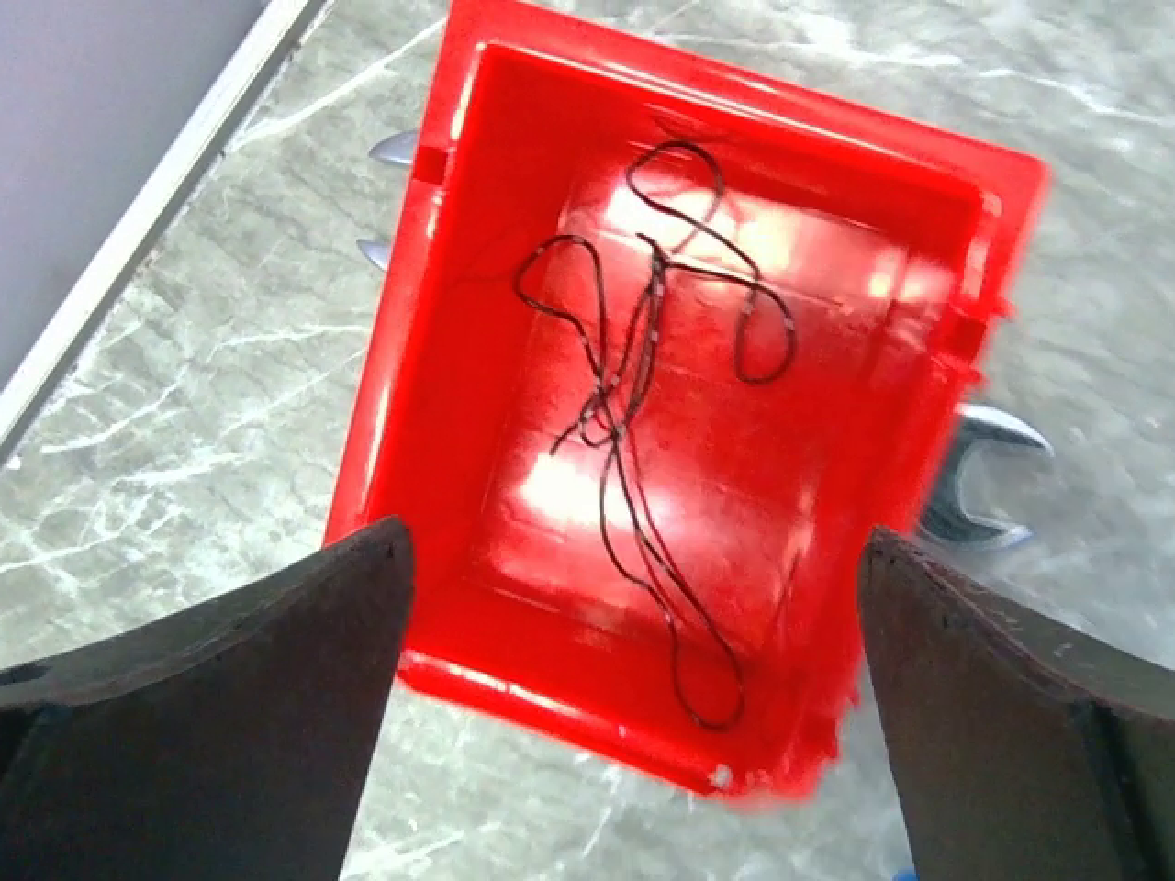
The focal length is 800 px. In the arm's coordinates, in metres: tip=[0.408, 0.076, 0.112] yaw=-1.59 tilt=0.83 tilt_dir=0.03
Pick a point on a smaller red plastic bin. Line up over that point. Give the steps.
Smaller red plastic bin: at (559, 650)
Spot straight below the gripper: (663, 484)
Offset right in the image: about -0.030 m
Offset up in the image: about -0.050 m
Image right, in the arm's axes = (cos(yaw), sin(yaw)) = (cos(-1.59), sin(-1.59)) = (-0.019, -1.000)
Image up, in the arm's axes = (-sin(yaw), cos(yaw)) = (1.000, -0.019)
Move = offset right * image right + offset up * image up = -0.030 * (-0.019, -1.000) + (-0.050) * (1.000, -0.019) = (-0.049, 0.031) m
Goal = tip + move = (0.408, 0.076) + (-0.049, 0.031) = (0.359, 0.107) m
Length of the move = sqrt((-0.049)^2 + 0.031^2) = 0.058 m
Lined up already (within 0.02 m)? 0.058 >= 0.02, so no
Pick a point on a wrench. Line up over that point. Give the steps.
Wrench: at (959, 527)
Spot straight below the gripper: (663, 484)
Offset right in the image: about 0.090 m
Offset up in the image: about -0.012 m
Image right, in the arm's axes = (cos(yaw), sin(yaw)) = (cos(-1.59), sin(-1.59)) = (-0.019, -1.000)
Image up, in the arm's axes = (-sin(yaw), cos(yaw)) = (1.000, -0.019)
Move = offset right * image right + offset up * image up = 0.090 * (-0.019, -1.000) + (-0.012) * (1.000, -0.019) = (-0.014, -0.090) m
Goal = tip + move = (0.408, 0.076) + (-0.014, -0.090) = (0.394, -0.014) m
Length of the move = sqrt((-0.014)^2 + (-0.090)^2) = 0.091 m
Lined up already (within 0.02 m)? 0.091 >= 0.02, so no
